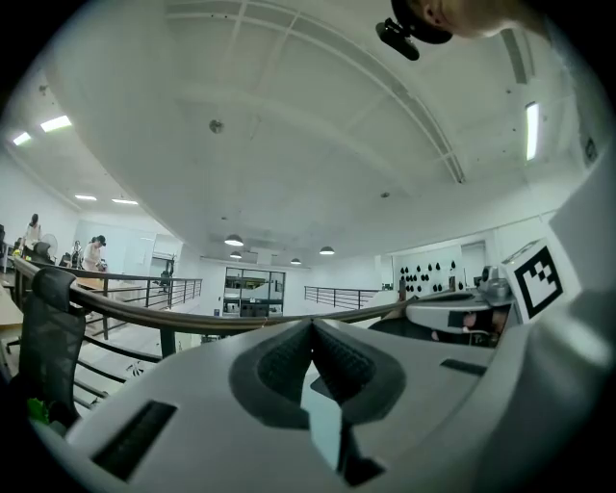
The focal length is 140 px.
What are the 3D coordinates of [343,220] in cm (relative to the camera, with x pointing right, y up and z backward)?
(124.2, 93.6, -502.1)

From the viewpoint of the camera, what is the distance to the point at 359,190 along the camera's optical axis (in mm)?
3463

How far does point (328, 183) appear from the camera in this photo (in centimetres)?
330.0

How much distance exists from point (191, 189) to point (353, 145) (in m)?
3.90

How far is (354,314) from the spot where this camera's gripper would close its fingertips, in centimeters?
91.9

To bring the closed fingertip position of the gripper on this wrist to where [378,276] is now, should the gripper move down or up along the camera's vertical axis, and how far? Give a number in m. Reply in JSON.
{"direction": "down", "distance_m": 0.953}

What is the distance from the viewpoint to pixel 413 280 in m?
4.79

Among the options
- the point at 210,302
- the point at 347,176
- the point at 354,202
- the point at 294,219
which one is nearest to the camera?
the point at 347,176

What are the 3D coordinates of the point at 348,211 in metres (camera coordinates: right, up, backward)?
(1.291, 1.142, -4.428)

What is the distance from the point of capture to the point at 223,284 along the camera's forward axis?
20.978ft

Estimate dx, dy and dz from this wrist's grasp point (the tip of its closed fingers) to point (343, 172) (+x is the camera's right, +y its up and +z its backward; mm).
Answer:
(761, 1698, -2828)

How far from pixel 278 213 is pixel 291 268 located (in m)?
4.39

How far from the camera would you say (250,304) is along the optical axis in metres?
7.02

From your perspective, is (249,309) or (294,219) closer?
(294,219)

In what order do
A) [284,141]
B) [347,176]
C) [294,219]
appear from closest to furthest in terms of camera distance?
[284,141]
[347,176]
[294,219]

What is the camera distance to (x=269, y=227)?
554.4 cm

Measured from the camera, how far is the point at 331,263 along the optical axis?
22.177 ft

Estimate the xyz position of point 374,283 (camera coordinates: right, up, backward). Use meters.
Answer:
(2.284, -1.251, -4.625)

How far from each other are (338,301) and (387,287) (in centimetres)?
207.6

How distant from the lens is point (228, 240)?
350.5 centimetres

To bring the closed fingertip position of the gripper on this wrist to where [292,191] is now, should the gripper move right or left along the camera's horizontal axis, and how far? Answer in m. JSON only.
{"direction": "left", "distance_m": 0.426}

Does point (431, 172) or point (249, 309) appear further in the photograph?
point (249, 309)

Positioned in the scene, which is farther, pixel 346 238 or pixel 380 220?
pixel 346 238

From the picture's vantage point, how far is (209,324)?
0.51m

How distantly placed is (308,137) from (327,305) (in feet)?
20.48

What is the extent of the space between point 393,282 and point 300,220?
437.3cm

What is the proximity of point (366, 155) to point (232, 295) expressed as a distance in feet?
25.29
